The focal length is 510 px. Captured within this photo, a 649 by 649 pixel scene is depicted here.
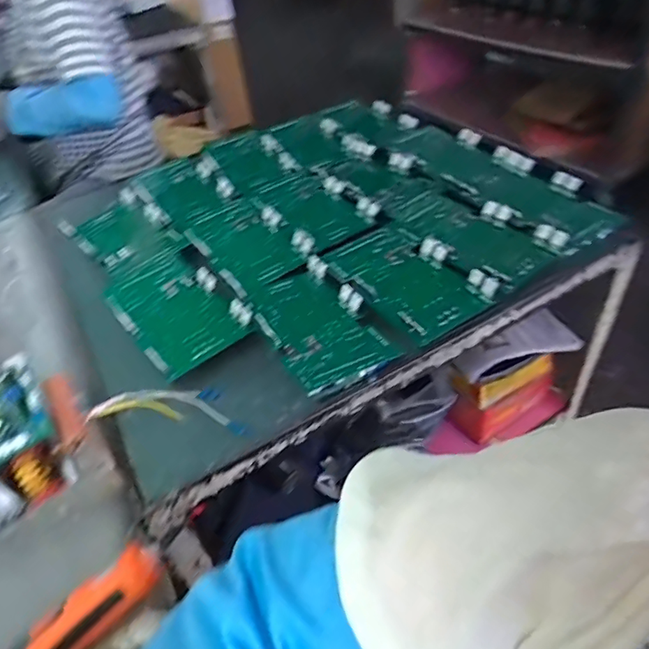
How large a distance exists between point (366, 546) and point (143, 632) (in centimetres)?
28.7

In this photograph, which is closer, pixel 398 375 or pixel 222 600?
pixel 222 600

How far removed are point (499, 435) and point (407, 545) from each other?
82.8 centimetres

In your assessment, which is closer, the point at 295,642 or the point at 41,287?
the point at 295,642

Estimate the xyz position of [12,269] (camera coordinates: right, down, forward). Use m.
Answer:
(-0.544, -0.096, 0.895)

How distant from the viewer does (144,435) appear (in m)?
0.589

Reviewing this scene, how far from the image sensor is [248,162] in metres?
1.066

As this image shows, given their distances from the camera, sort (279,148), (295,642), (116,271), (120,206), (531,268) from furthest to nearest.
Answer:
1. (279,148)
2. (120,206)
3. (116,271)
4. (531,268)
5. (295,642)

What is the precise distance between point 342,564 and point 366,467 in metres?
0.058

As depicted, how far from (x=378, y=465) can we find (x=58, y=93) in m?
1.345

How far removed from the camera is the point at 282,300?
0.708 meters

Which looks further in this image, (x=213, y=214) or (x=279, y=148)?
(x=279, y=148)

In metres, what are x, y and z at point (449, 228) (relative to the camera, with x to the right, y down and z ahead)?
(0.204, -0.157, 0.839)

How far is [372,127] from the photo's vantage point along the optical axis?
138.0cm

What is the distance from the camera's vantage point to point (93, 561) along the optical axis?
50.0cm

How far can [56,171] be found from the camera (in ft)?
4.797

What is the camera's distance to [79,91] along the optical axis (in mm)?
1276

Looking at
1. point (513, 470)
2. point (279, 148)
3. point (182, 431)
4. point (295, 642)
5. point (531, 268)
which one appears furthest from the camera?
point (279, 148)

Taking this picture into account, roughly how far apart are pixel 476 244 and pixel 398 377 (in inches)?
12.54

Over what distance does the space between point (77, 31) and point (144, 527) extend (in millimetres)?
1222

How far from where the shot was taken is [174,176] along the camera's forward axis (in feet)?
3.419

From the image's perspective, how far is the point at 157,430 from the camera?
59.3 centimetres

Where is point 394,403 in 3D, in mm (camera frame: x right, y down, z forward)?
(123, 138, 896)
